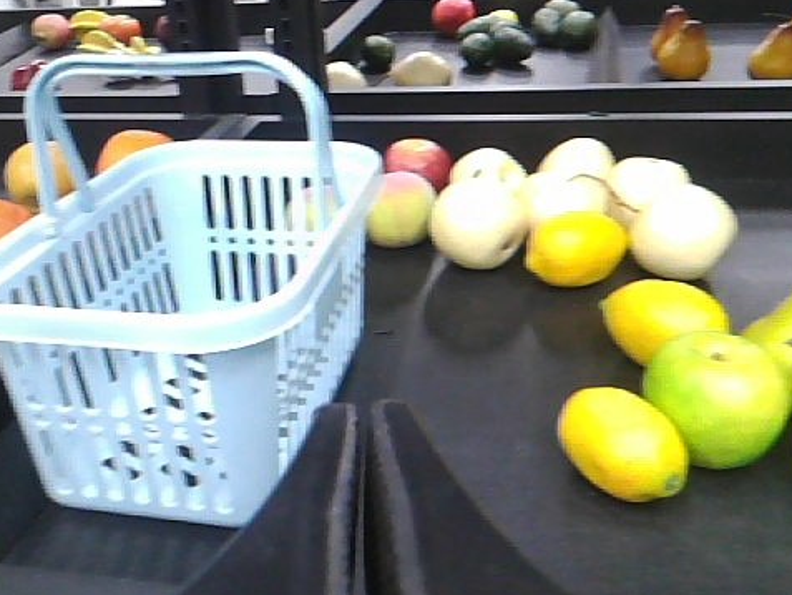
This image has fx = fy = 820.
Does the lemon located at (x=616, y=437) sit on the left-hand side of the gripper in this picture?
no
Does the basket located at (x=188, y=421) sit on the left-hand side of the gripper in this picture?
yes
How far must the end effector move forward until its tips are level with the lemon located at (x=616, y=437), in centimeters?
29 cm
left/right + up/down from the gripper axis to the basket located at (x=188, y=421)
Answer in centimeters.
8 cm left, then 16 cm down
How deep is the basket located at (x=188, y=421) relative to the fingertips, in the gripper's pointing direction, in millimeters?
273 mm
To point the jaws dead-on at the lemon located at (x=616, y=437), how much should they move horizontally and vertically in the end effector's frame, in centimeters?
15 cm right, then 19 cm down
